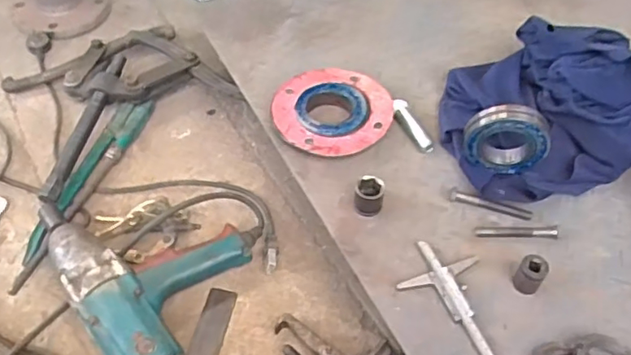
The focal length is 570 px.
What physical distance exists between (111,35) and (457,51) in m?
0.610

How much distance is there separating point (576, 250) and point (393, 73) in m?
0.354

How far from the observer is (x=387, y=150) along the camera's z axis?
2.393 ft

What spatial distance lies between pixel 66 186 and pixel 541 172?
24.92 inches

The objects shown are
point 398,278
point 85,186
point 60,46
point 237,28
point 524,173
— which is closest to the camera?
point 398,278

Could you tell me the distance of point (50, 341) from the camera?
67.2 cm

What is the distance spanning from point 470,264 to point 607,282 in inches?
5.88

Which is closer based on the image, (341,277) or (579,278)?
(579,278)

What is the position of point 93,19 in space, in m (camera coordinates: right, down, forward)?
(-0.410, -0.290, 1.048)

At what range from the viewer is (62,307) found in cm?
70.3

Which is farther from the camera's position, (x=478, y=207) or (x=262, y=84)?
(x=262, y=84)

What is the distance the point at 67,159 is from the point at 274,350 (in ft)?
1.349

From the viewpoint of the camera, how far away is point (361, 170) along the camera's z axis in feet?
2.327

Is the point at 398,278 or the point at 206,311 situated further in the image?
the point at 206,311

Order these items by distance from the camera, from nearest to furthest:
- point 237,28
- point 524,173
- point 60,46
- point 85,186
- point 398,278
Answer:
point 398,278
point 524,173
point 85,186
point 237,28
point 60,46

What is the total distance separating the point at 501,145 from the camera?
71.6 centimetres

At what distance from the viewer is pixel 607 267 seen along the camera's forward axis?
63.1 cm

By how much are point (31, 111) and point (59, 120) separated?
0.166 ft

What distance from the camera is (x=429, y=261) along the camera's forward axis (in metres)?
0.625

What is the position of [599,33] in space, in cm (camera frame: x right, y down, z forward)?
(38.4, -19.4, 76.9)

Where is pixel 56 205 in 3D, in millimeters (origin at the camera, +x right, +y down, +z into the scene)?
(-348, 38, 764)

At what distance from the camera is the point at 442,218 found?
669mm

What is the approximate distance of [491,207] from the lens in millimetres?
676
